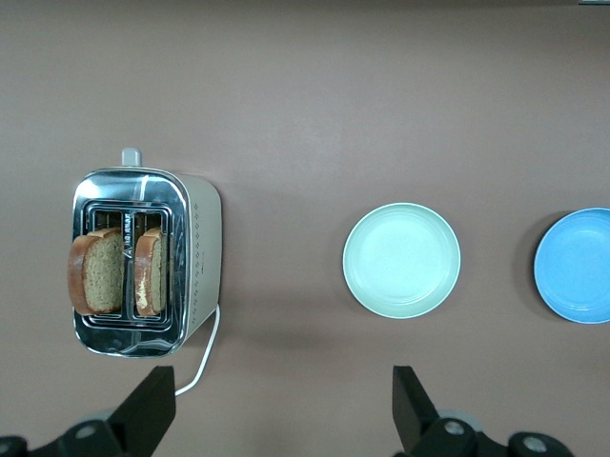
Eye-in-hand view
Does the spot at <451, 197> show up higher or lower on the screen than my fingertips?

higher

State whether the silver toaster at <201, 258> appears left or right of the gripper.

left

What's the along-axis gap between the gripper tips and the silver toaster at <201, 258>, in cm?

about 36 cm

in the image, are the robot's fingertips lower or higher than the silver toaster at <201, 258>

lower

